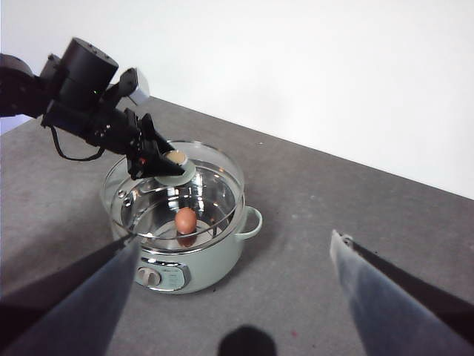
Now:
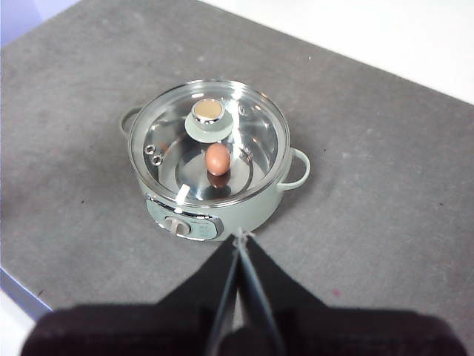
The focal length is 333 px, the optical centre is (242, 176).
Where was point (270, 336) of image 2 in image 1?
on the gripper
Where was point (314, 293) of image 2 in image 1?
[274, 335]
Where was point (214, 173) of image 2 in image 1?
[182, 233]
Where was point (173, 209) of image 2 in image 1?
[147, 259]
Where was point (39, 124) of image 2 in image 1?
[21, 203]
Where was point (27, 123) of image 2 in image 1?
[10, 202]
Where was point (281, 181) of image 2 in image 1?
[239, 231]
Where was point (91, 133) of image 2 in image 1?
[69, 208]
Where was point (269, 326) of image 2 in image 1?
on the gripper
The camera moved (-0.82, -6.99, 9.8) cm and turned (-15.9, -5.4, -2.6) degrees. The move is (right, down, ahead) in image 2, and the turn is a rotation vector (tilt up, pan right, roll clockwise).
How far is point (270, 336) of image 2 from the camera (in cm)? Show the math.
Same point in image 1: it moves with the camera, so can't triangulate
Depth by eye ≈ 7.7 cm
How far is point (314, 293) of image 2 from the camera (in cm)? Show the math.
Same point in image 1: (274, 335)
Lens distortion: small
Corrected for the turn = (274, 335) rotated by (15.9, 5.4, 2.6) degrees = (297, 235)
Disparity in y = 235 - 293 = -58 px
Pixels from centre = 235 - 176 = 59 px
Depth = (focal length · move down - pixels from centre · move ahead) / disparity = (333 · (-6.99) - 59 · 9.8) / (-58) = (-2327.67 - 578.2) / (-58) = -2905.87 / (-58) = 50.1 cm
